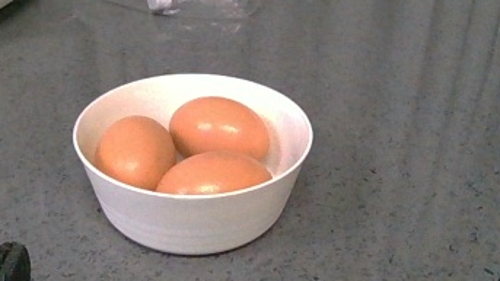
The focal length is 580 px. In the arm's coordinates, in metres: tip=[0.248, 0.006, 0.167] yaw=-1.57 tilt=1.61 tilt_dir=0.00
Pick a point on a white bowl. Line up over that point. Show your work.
White bowl: at (169, 223)
Going straight down, the gripper lands: below the image
Offset right in the image ≈ -0.027 m
Offset up in the image ≈ 0.131 m
Image right, in the arm's axes = (cos(yaw), sin(yaw)) = (cos(-1.57), sin(-1.57)) = (0.001, -1.000)
Image up, in the arm's axes = (-sin(yaw), cos(yaw)) = (1.000, 0.001)
Move = offset right × image right + offset up × image up = -0.027 × (0.001, -1.000) + 0.131 × (1.000, 0.001) = (0.131, 0.027) m
Goal = tip + move = (0.248, 0.006) + (0.131, 0.027) = (0.379, 0.033) m
Distance to move = √(0.131² + 0.027²) = 0.134 m
Lined up before the move (within 0.02 m)? 0.134 ≥ 0.02, so no
